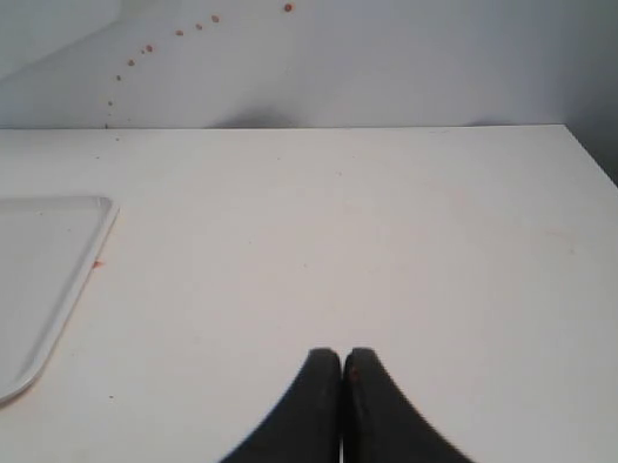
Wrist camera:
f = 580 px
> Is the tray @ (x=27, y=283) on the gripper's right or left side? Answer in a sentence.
To grasp the tray @ (x=27, y=283), the jaws have to slide left.
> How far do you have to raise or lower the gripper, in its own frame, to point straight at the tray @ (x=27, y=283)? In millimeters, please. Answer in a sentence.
For the arm to point straight at the tray @ (x=27, y=283), its up/down shift in gripper coordinates is 110 mm down.
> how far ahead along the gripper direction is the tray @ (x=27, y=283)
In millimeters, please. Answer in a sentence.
Ignoring sideways offset, the tray @ (x=27, y=283) is ahead of the fingertips along the approach axis by 338 mm.
